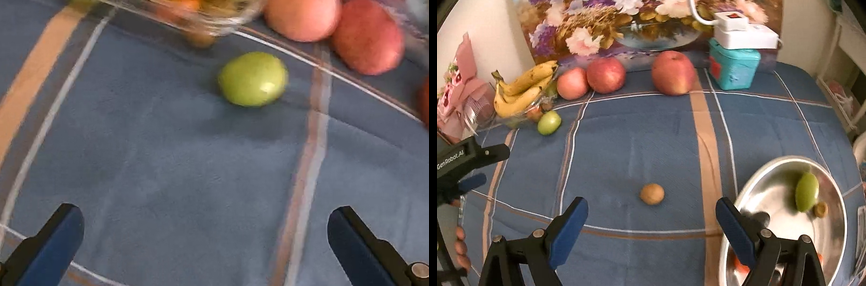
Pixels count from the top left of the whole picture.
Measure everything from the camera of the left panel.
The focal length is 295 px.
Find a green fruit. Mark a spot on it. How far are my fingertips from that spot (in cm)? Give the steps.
Where the fingertips would meet: pixel (202, 195), depth ≈ 13.1 cm
Green fruit: pixel (252, 78), depth ≈ 20.2 cm
Ahead = object depth - fingertip depth = 20.2 - 13.1 = 7.1 cm
Right of the fingertips ≈ 3.5 cm
Down from the fingertips ≈ -6.2 cm
Distance = √(ahead² + right² + down²) = √(7.1² + 3.5² + (-6.2)²) = 10.1 cm
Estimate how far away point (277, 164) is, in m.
0.21
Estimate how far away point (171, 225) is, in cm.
17.9
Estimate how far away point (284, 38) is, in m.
0.26
